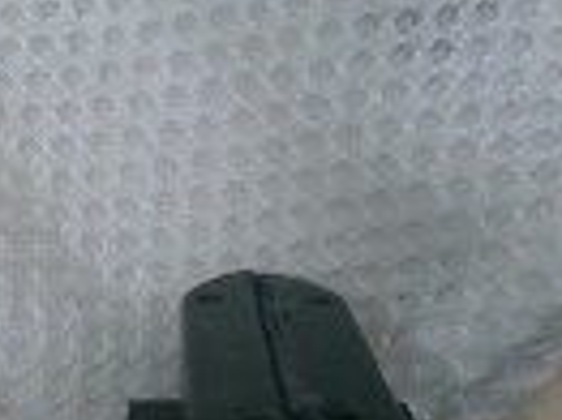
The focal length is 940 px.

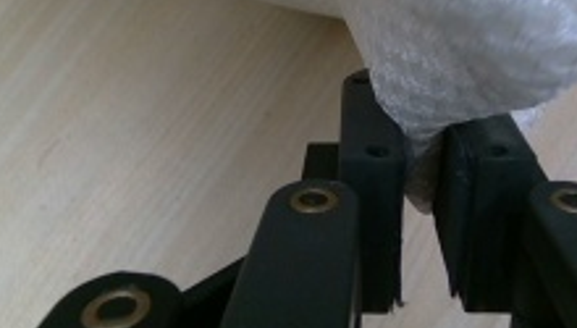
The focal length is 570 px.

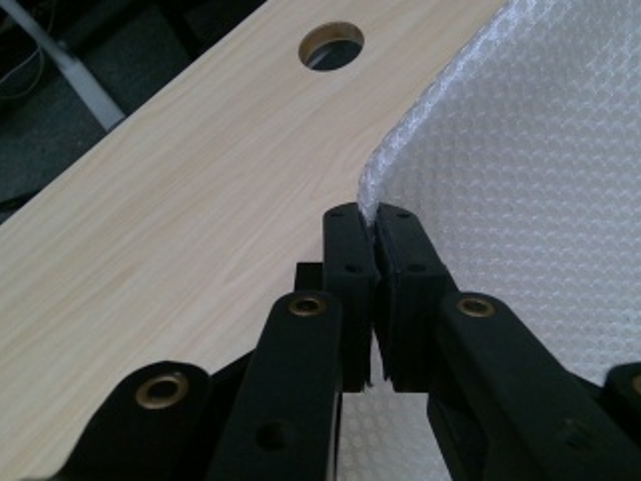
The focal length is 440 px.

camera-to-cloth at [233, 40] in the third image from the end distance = 4.1 in
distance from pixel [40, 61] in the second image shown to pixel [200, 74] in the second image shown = 1.9 in
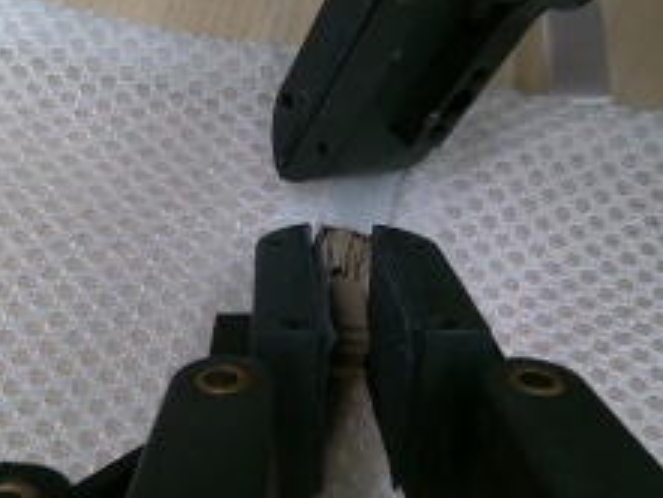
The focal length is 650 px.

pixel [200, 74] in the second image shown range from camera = 6.9 in
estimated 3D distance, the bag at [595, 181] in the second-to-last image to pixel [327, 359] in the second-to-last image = 5.1 in
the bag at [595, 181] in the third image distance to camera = 5.7 in
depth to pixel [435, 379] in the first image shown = 3.9 in
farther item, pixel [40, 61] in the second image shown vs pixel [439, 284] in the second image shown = pixel [40, 61] in the second image shown
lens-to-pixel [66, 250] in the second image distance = 6.6 in
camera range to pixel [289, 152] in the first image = 4.0 in
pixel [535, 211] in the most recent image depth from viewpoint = 5.0 in
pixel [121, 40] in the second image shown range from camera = 7.1 in
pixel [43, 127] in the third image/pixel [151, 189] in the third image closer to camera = pixel [151, 189] in the third image
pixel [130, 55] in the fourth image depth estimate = 5.0 in
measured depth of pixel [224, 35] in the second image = 7.0 in
